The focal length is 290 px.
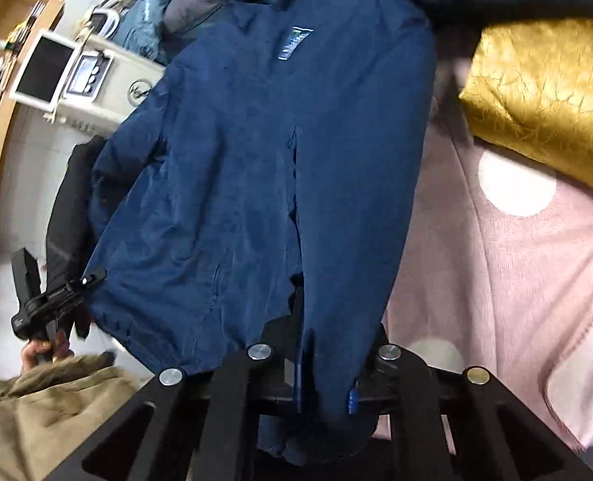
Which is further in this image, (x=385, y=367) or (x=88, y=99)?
(x=88, y=99)

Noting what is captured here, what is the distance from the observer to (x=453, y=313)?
212mm

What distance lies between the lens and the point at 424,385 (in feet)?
0.22

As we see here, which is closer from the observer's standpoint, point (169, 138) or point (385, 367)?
point (385, 367)

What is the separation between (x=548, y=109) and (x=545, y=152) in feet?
0.13

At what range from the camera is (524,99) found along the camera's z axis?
150 millimetres

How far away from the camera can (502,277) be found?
0.19 m

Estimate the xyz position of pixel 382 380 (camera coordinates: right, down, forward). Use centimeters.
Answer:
(2.5, 4.2, 7.6)

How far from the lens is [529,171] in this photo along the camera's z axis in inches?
7.38

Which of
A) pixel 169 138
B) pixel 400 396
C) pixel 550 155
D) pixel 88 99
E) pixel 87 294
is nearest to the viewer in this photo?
pixel 400 396

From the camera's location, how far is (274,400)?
2.77 inches

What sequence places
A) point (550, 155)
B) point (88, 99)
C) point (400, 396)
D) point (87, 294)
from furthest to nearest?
1. point (88, 99)
2. point (87, 294)
3. point (550, 155)
4. point (400, 396)

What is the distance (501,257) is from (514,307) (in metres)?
0.04

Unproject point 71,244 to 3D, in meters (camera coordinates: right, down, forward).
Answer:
(-0.527, 0.017, 0.531)

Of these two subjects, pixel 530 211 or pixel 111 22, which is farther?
pixel 111 22

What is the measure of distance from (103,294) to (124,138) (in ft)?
1.06

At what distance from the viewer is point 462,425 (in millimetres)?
59

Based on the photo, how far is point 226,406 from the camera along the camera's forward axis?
0.209ft

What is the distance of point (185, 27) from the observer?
100.3 centimetres

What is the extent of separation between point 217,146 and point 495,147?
33.3 centimetres

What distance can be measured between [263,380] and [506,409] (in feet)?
0.23

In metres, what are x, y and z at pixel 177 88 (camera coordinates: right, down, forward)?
(-0.231, -0.282, 0.466)

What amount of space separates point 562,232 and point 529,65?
5.49 inches
